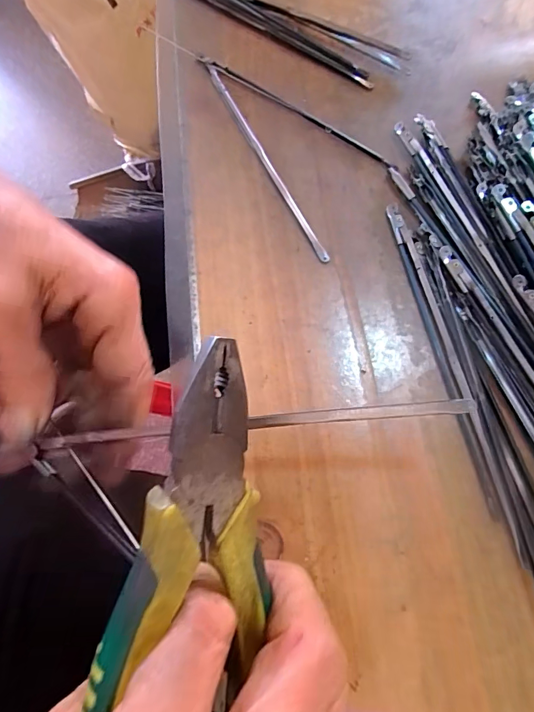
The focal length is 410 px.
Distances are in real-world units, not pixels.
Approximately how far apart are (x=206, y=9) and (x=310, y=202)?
207mm

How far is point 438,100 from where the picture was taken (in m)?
0.251

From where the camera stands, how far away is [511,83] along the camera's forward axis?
0.240 m

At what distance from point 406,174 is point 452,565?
21.1 cm

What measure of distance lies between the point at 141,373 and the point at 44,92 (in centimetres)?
147.3

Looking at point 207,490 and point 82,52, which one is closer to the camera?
point 207,490

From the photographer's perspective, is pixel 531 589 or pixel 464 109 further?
pixel 464 109

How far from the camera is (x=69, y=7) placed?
0.590 meters

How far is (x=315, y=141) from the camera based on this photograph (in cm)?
25.2

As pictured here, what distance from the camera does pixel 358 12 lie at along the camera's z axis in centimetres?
28.2

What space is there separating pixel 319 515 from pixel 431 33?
336mm

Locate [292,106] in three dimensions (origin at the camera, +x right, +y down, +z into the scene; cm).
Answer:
(1.8, -17.1, 26.1)

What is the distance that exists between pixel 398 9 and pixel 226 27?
0.444 ft

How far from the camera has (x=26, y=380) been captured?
17.8cm

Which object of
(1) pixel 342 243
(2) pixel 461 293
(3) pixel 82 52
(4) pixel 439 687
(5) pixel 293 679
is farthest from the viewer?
(3) pixel 82 52

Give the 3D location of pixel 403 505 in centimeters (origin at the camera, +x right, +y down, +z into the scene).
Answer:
(6.5, 6.8, 19.8)

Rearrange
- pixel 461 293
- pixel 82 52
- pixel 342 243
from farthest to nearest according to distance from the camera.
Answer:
pixel 82 52
pixel 342 243
pixel 461 293

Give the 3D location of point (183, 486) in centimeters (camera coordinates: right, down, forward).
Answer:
(-2.2, 3.5, 12.7)

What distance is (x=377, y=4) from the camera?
278 millimetres

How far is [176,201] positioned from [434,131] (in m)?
0.169

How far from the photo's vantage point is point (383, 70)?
261mm

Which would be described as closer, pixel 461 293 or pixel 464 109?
pixel 461 293

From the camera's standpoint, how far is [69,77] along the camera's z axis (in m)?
1.177
